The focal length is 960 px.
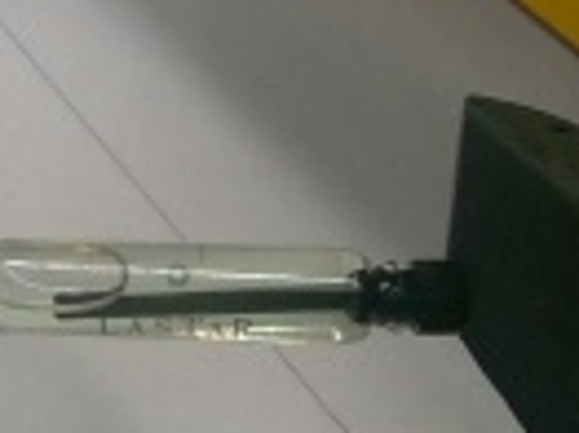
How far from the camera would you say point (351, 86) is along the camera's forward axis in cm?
23.9

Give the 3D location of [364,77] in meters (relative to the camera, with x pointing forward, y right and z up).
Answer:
(0.240, 0.018, 0.035)

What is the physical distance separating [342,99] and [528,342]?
0.152 meters

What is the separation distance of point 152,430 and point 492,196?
12.0 centimetres

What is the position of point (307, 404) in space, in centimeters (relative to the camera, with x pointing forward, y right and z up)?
(20.2, 0.3, -3.8)

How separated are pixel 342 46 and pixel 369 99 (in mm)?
17

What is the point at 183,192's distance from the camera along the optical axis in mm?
220

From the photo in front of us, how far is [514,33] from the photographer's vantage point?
0.252 metres

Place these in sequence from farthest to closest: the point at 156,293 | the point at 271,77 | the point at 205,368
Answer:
the point at 271,77 > the point at 205,368 > the point at 156,293

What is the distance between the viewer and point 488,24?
0.828 ft

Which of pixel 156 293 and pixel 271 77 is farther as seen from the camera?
pixel 271 77

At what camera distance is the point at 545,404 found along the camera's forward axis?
89mm

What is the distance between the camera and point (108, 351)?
20.1cm

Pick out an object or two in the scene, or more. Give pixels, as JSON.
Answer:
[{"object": "small clear glass vial", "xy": [179, 293]}]

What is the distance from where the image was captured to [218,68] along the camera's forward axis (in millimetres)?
237

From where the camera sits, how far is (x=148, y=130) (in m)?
0.226

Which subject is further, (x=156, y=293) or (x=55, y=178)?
(x=55, y=178)
